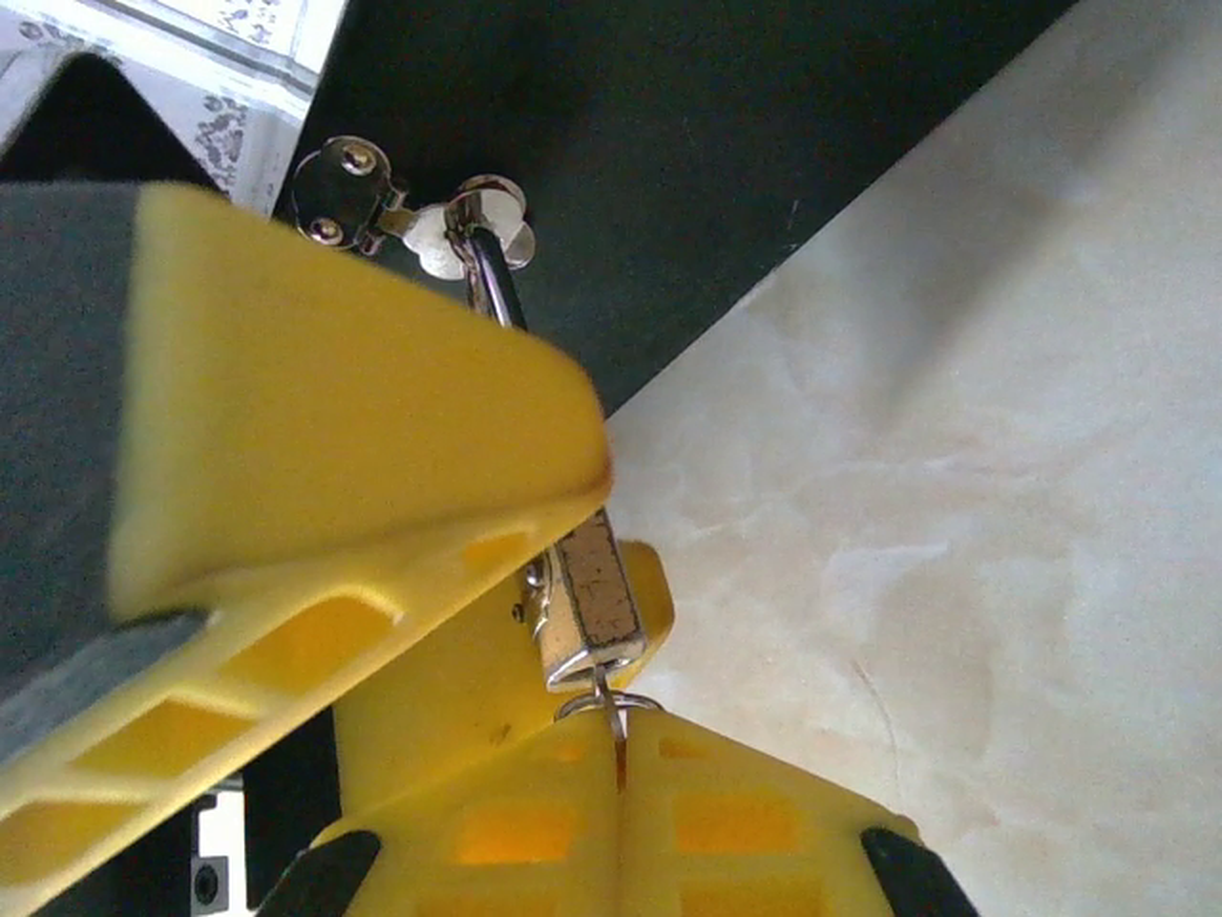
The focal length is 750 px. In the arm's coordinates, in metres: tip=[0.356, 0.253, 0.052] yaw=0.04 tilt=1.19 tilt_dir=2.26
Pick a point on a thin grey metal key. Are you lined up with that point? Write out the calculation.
Thin grey metal key: pixel (611, 719)
Going straight down, the gripper lands at: (838, 752)
Error right in the picture: about 0.007 m (measured in the arm's xy plane; from this camera angle, the point appears left of the landing spot)
Error up in the picture: about 0.004 m
Picture right, in the arm's axes = (cos(yaw), sin(yaw)) = (cos(0.04), sin(0.04)) = (0.999, 0.040)
Picture up, in the arm's axes = (-sin(yaw), cos(yaw)) = (-0.040, 0.999)
Move = error right * picture right + error up * picture up = 0.007 * (0.999, 0.040) + 0.004 * (-0.040, 0.999) = (0.007, 0.004) m
New position = tip + move = (0.356, 0.253) + (0.007, 0.004) = (0.363, 0.257) m
Distance to move = sqrt(0.007^2 + 0.004^2) = 0.008 m
Lined up (within 0.02 m)? 0.008 < 0.02, so yes
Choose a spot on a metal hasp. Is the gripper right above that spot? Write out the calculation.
Metal hasp: pixel (432, 237)
Going straight down, the gripper lands at: (838, 752)
Error right in the picture: about -0.018 m
Error up in the picture: about 0.081 m
Picture right, in the arm's axes = (cos(yaw), sin(yaw)) = (cos(0.04), sin(0.04)) = (0.999, 0.040)
Picture up, in the arm's axes = (-sin(yaw), cos(yaw)) = (-0.040, 0.999)
Move = error right * picture right + error up * picture up = -0.018 * (0.999, 0.040) + 0.081 * (-0.040, 0.999) = (-0.021, 0.080) m
New position = tip + move = (0.356, 0.253) + (-0.021, 0.080) = (0.335, 0.333) m
Distance to move = sqrt((-0.021)^2 + 0.080^2) = 0.083 m
Lined up (within 0.02 m)? 0.083 >= 0.02, so no
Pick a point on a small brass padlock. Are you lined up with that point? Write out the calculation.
Small brass padlock: pixel (596, 595)
Going straight down, the gripper lands at: (838, 752)
Error right in the picture: about 0.004 m
Error up in the picture: about 0.019 m
Picture right, in the arm's axes = (cos(yaw), sin(yaw)) = (cos(0.04), sin(0.04)) = (0.999, 0.040)
Picture up, in the arm's axes = (-sin(yaw), cos(yaw)) = (-0.040, 0.999)
Move = error right * picture right + error up * picture up = 0.004 * (0.999, 0.040) + 0.019 * (-0.040, 0.999) = (0.003, 0.019) m
New position = tip + move = (0.356, 0.253) + (0.003, 0.019) = (0.359, 0.272) m
Distance to move = sqrt(0.003^2 + 0.019^2) = 0.019 m
Lined up (within 0.02 m)? 0.019 < 0.02, so yes
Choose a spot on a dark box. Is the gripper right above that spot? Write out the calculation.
Dark box: pixel (764, 115)
Going straight down, the gripper lands at: (838, 752)
Error right in the picture: about 0.027 m (measured in the arm's xy plane; from this camera angle, the point appears left of the landing spot)
Error up in the picture: about 0.087 m
Picture right, in the arm's axes = (cos(yaw), sin(yaw)) = (cos(0.04), sin(0.04)) = (0.999, 0.040)
Picture up, in the arm's axes = (-sin(yaw), cos(yaw)) = (-0.040, 0.999)
Move = error right * picture right + error up * picture up = 0.027 * (0.999, 0.040) + 0.087 * (-0.040, 0.999) = (0.023, 0.088) m
New position = tip + move = (0.356, 0.253) + (0.023, 0.088) = (0.379, 0.341) m
Distance to move = sqrt(0.023^2 + 0.088^2) = 0.091 m
Lined up (within 0.02 m)? 0.091 >= 0.02, so no
